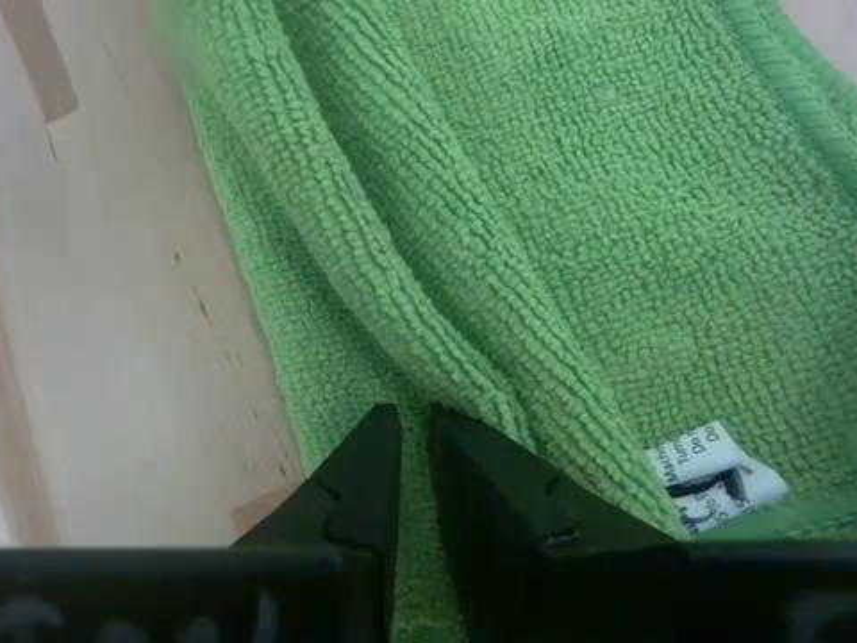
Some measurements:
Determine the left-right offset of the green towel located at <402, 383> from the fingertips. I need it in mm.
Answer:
2 millimetres left
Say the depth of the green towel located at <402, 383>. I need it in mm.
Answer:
110 millimetres
